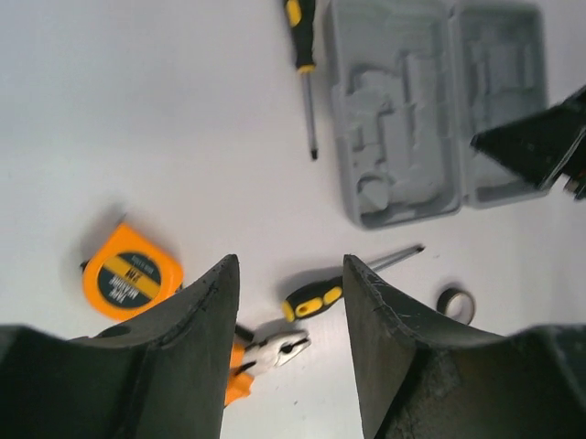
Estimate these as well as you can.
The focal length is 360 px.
Would a rightward swipe starting at the orange-handled pliers at (253, 360), as seen by the camera, head toward the tape measure at (131, 274)?
Answer: no
Does the tape measure at (131, 274) lie within pixel columns width / 2 to width?
Answer: no
